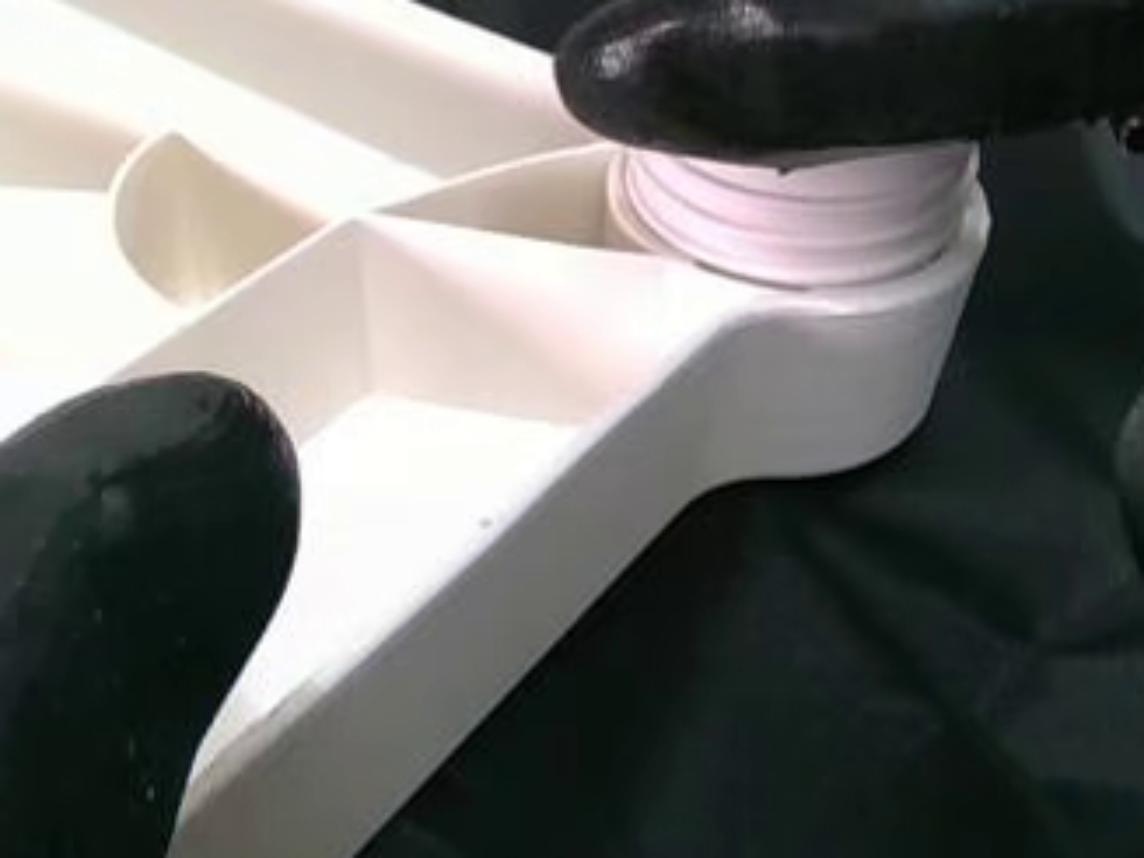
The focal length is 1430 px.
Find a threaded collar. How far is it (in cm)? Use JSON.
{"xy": [792, 208], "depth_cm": 16.9}
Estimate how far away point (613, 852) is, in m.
0.148
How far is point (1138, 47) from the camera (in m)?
0.142
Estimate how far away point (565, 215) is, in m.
0.198
